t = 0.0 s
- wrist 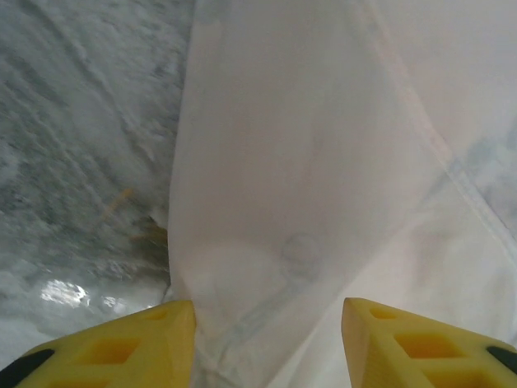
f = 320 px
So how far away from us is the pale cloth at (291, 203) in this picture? 10.7 centimeters
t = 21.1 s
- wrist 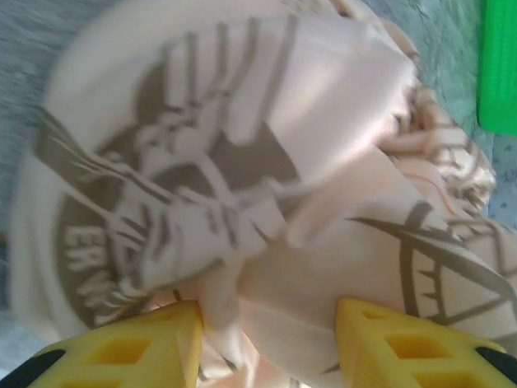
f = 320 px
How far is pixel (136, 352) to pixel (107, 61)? 7.8 centimeters
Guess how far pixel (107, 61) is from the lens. 9.3 centimeters
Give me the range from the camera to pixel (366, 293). 8.5 centimeters
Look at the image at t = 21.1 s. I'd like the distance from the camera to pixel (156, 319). 7.7 centimeters
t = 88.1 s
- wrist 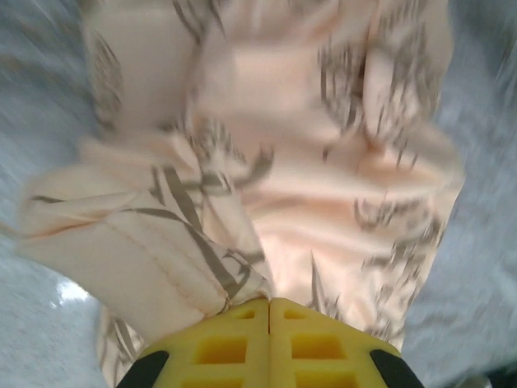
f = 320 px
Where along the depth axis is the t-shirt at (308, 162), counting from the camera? 20.0 centimeters
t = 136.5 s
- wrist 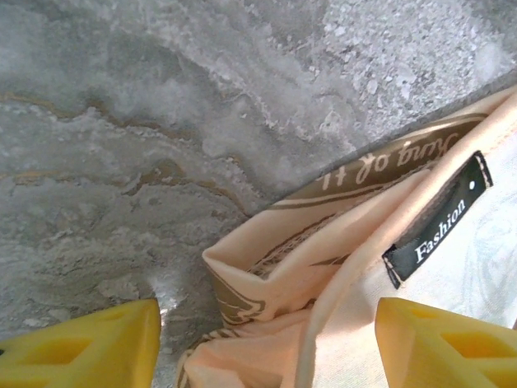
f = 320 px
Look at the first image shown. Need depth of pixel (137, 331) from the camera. 7.2 centimeters
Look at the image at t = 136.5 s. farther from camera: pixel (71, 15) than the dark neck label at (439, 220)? No
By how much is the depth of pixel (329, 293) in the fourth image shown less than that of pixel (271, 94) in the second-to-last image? 10.1 centimeters
